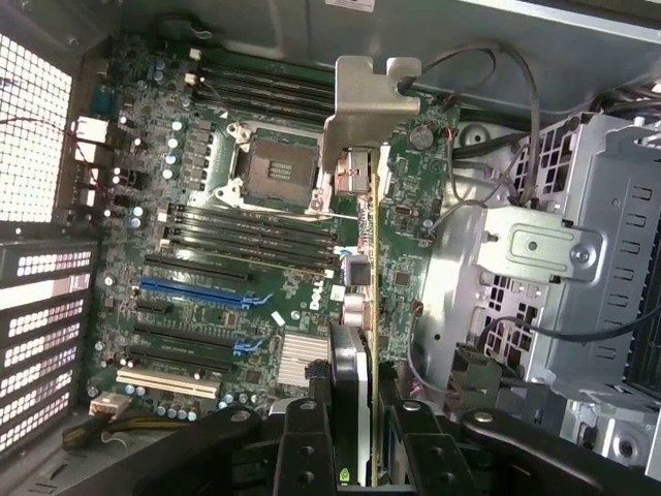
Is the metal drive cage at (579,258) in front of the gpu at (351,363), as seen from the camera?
Nope.
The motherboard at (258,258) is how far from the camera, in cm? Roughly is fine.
Roughly 35 cm.
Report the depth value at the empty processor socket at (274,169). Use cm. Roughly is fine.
Roughly 35 cm.
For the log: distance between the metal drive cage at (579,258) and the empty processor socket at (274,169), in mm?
Roughly 245 mm.
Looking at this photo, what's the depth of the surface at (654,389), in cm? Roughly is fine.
Roughly 28 cm.
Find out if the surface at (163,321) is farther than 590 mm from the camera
Nope.
